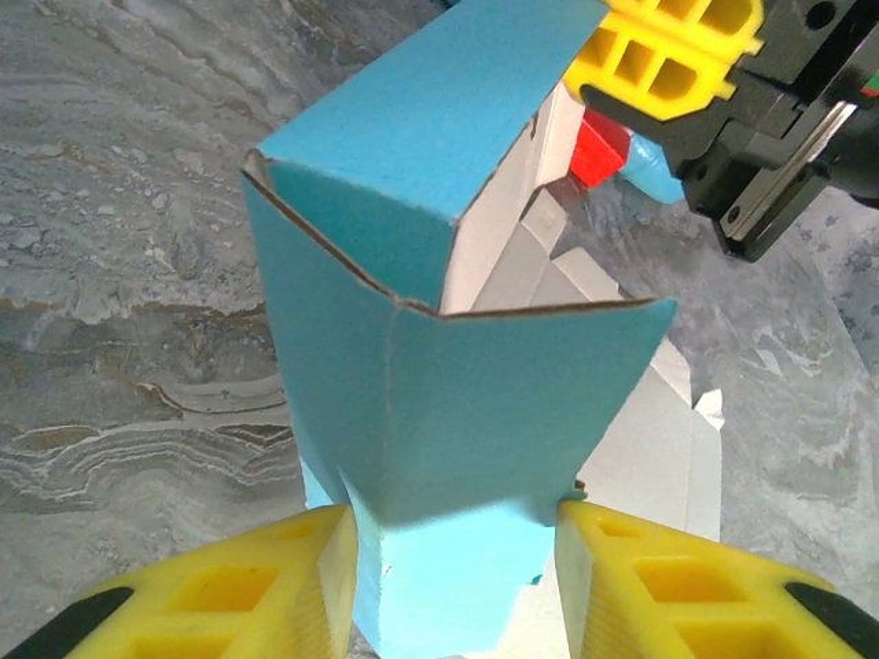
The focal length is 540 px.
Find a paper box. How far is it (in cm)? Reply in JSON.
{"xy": [449, 422], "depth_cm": 6.6}
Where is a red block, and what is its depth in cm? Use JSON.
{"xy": [602, 140], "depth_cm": 31.2}
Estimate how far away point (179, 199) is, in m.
0.177
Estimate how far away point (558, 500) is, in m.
0.089
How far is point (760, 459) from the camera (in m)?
0.353
